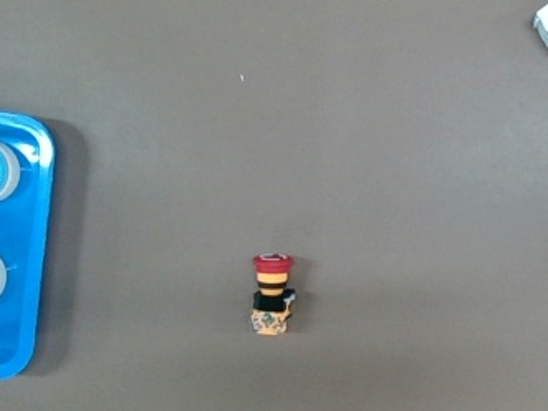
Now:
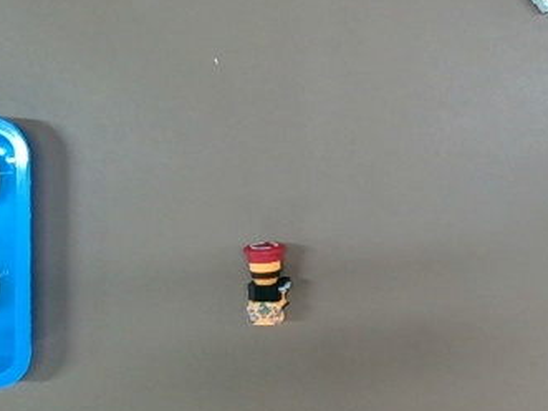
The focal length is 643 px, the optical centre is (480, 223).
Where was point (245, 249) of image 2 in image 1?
[255, 259]
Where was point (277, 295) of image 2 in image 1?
[281, 306]
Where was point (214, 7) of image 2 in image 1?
[245, 27]
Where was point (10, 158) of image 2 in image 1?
[35, 155]
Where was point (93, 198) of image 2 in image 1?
[110, 199]
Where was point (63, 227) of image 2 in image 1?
[78, 226]
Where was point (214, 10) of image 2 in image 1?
[245, 30]
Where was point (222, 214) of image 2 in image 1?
[235, 224]
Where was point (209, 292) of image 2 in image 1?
[215, 299]
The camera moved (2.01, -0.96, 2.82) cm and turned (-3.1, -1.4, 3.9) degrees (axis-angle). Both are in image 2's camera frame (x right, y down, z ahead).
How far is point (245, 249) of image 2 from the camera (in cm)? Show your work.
Same point in image 1: (255, 259)
Lens distortion: small
With the camera's turn undone = (255, 259) rotated by (3.1, 1.4, -3.9) degrees = (275, 239)
Parallax in x = 275 - 245 = 30 px
Pixels from centre = 275 - 480 = -205 px
Depth = (focal length * move right - pixels from centre * move ahead) / parallax = (643 * 2.01 - (-205) * 2.82) / 30 = (1292.43 - (-578.1)) / 30 = 1870.53 / 30 = 62.4 cm
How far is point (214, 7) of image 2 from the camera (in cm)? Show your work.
Same point in image 1: (245, 27)
Lens distortion: small
With the camera's turn undone = (245, 27) rotated by (3.1, 1.4, -3.9) degrees = (245, 6)
Parallax in x = 245 - 214 = 31 px
Pixels from centre = 245 - 480 = -235 px
Depth = (focal length * move right - pixels from centre * move ahead) / parallax = (643 * 2.01 - (-235) * 2.82) / 31 = (1292.43 - (-662.7)) / 31 = 1955.13 / 31 = 63.1 cm
